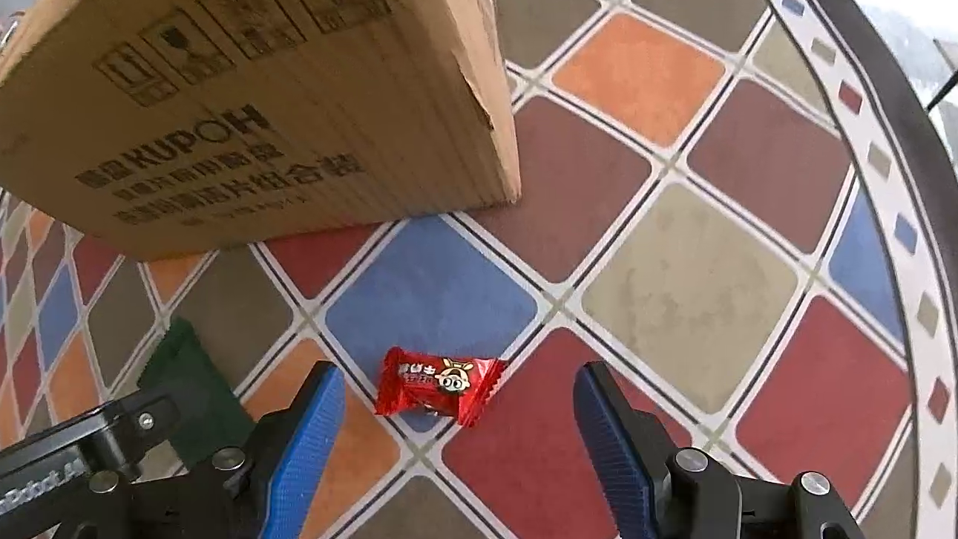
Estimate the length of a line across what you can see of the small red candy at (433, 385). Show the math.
Physical span ≈ 4.0 cm
Endpoints: (380, 379), (491, 393)
Apparent span = √((491 − 380)² + (393 − 379)²) = 112 px
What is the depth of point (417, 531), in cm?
14.4
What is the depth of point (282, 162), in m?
0.14
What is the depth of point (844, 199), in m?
0.14
